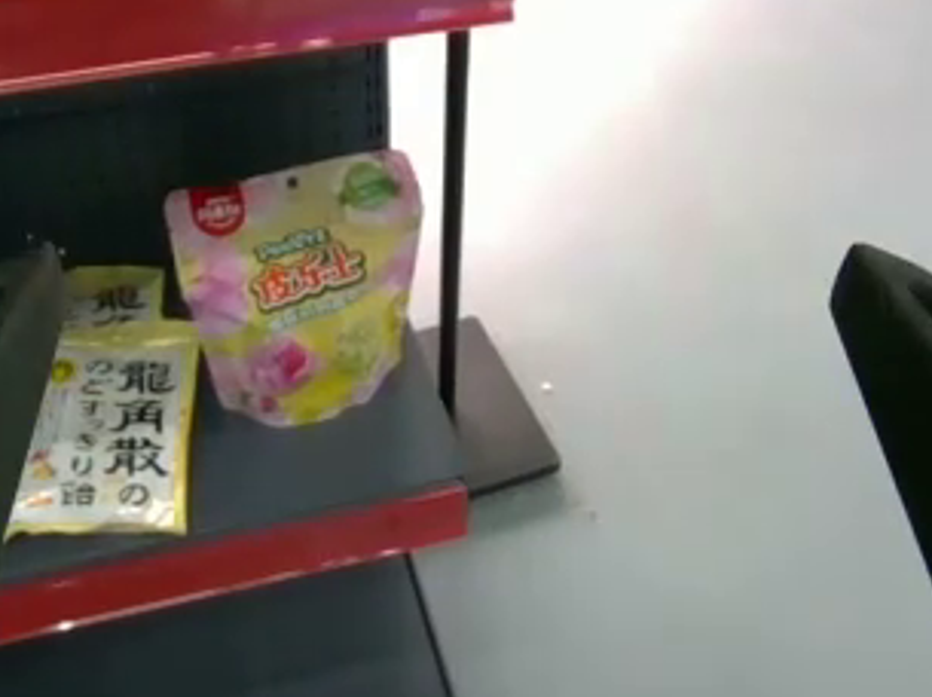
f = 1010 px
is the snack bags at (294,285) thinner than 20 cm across yes
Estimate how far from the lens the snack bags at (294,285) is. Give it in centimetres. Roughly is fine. 68 cm
